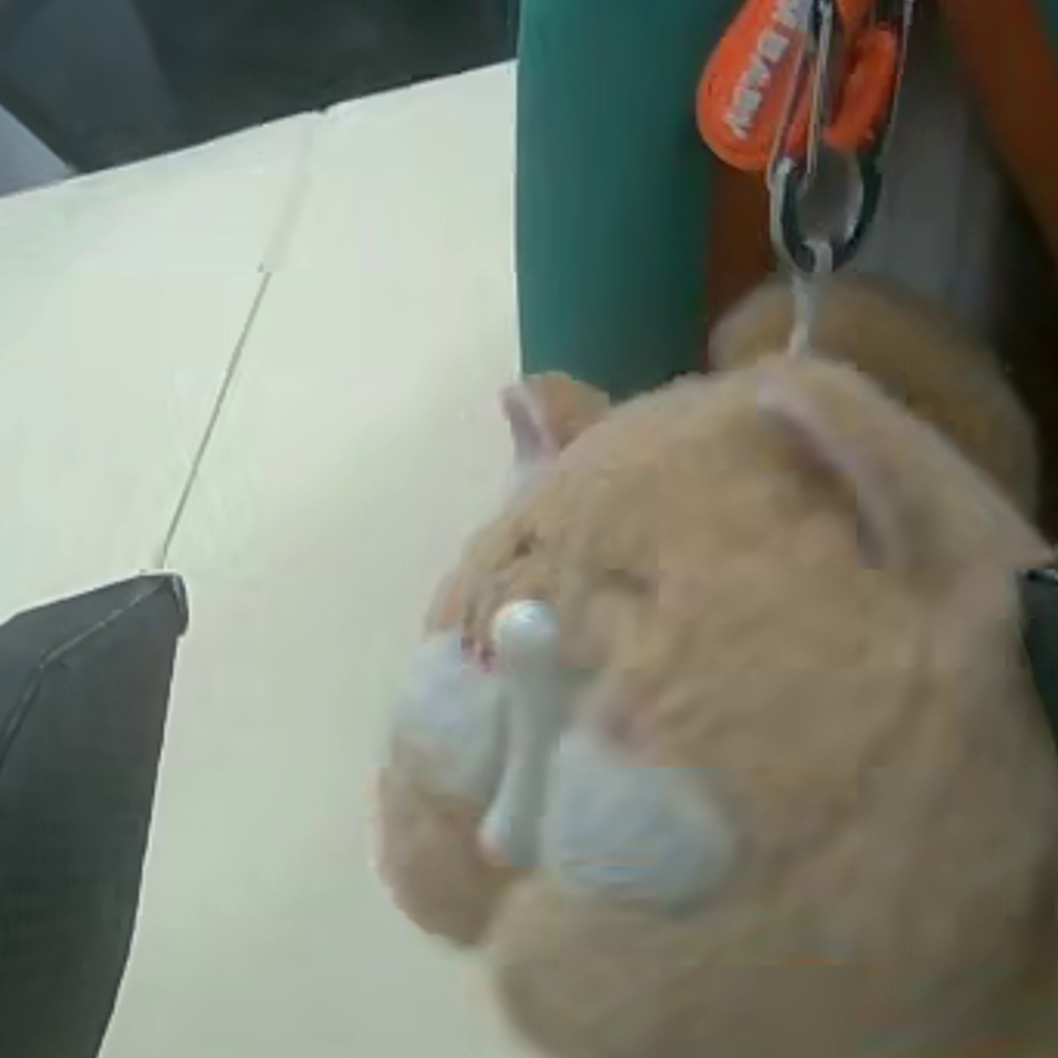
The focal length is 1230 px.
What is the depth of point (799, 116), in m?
0.123
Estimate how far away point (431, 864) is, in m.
0.106
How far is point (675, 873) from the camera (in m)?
0.090
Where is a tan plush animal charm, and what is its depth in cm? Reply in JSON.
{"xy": [771, 768], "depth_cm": 9.1}
